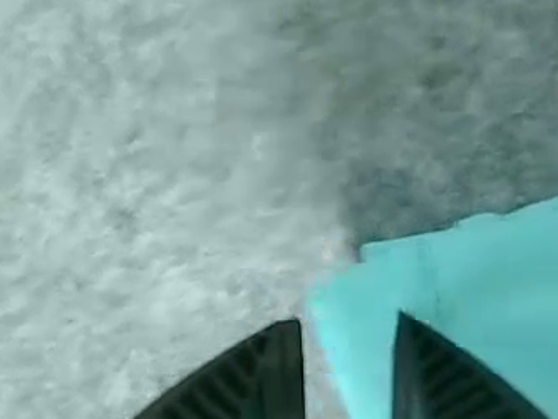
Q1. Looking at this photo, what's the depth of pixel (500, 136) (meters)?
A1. Close to 0.137 m.

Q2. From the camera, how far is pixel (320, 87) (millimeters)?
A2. I'd say 136 mm.

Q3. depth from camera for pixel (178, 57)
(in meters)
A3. Pixel (178, 57) sits about 0.134 m away.

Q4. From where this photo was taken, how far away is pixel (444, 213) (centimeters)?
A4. The depth is 14.3 cm.

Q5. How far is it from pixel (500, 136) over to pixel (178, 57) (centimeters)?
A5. Approximately 5.9 cm.

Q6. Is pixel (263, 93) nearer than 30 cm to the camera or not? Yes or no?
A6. Yes.

